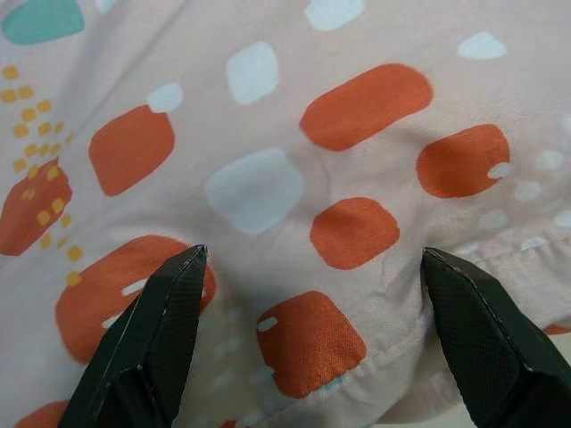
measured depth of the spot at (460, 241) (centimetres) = 10
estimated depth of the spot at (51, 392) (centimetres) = 10
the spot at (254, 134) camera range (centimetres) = 10
